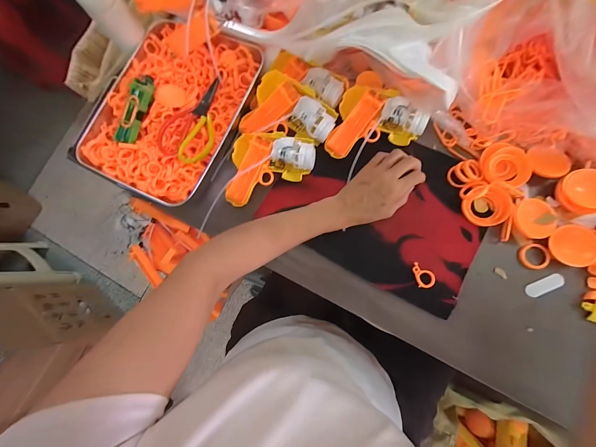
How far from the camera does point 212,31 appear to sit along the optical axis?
413mm

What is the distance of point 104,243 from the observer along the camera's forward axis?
1331 millimetres

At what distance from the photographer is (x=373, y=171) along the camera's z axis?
0.368m

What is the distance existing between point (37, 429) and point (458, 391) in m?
0.749

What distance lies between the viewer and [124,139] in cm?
44.3

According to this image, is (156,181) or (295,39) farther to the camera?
(156,181)

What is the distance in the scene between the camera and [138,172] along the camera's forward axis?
1.413 feet

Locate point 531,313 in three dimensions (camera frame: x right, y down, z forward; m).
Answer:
(0.323, 0.125, 0.355)

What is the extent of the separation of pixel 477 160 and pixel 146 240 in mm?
613

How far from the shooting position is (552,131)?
14.09 inches

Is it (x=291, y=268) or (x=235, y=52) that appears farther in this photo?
(x=235, y=52)

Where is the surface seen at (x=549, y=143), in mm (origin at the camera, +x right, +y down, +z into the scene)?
(349, -111, 355)

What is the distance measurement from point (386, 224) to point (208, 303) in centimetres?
26.9

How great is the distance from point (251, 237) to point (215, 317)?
34.6 centimetres

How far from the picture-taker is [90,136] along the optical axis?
0.452m

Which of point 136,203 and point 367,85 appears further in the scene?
point 136,203

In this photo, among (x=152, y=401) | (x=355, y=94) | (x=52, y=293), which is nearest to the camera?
(x=152, y=401)

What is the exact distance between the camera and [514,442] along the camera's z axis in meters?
0.620

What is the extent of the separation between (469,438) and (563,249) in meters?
0.608

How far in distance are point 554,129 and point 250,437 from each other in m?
0.514

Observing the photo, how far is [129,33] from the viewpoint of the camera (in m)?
0.467

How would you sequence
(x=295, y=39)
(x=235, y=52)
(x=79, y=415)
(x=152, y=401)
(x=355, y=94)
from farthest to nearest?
(x=235, y=52), (x=355, y=94), (x=295, y=39), (x=152, y=401), (x=79, y=415)

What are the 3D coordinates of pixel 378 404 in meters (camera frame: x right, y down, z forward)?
(0.114, 0.255, 0.361)
